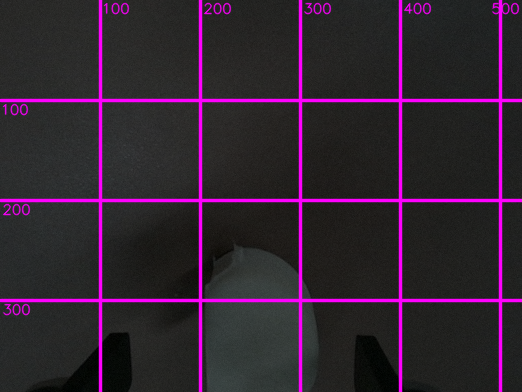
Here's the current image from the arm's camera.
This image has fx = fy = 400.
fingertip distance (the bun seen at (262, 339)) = 3.8cm
